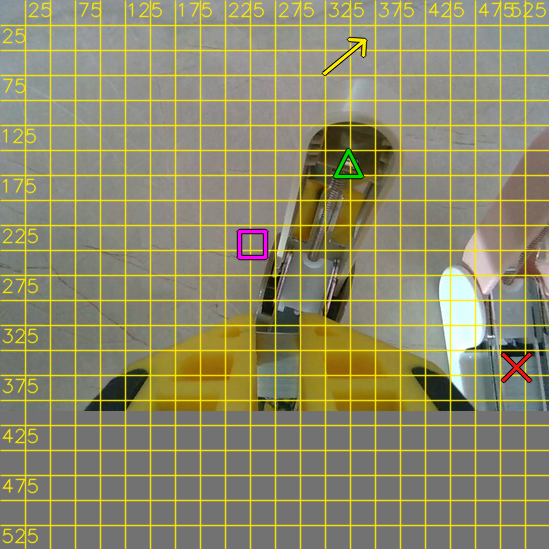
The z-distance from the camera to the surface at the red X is ten centimetres.
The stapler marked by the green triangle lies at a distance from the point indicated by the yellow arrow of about ten centimetres.
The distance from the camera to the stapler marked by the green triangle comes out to eight centimetres.
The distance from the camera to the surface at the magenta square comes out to thirteen centimetres.
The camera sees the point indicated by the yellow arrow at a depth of fifteen centimetres.
